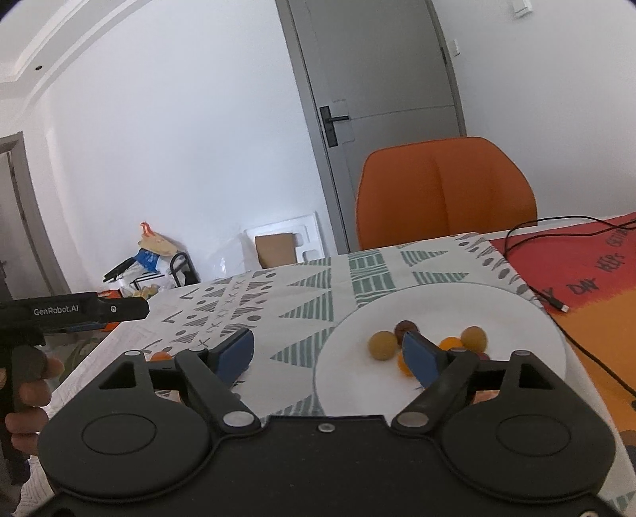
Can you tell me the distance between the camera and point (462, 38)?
1.05 metres

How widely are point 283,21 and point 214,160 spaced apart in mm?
955

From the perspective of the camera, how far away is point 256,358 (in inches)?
12.51

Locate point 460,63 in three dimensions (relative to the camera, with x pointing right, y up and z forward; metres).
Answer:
(0.718, 1.069, 1.209)

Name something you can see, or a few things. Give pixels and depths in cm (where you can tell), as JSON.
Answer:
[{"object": "white plate", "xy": [437, 302], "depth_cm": 29.2}, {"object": "red-orange mat", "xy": [588, 271]}, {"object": "black cable", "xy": [550, 300]}]

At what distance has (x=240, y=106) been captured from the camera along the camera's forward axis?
1.52 meters

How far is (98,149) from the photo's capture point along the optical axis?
1.62m

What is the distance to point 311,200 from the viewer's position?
172.0 centimetres

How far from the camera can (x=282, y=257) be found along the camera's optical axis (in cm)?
181.0

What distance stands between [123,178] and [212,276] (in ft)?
3.28

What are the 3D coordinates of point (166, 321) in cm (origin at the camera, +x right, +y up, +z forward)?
(-27.9, -10.2, 45.8)

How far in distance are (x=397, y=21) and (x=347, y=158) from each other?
917 mm

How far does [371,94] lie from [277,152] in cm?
63.3

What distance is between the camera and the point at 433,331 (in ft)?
0.91

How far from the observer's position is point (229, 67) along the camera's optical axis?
4.635ft

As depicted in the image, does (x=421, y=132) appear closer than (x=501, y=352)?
No

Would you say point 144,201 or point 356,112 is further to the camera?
point 144,201
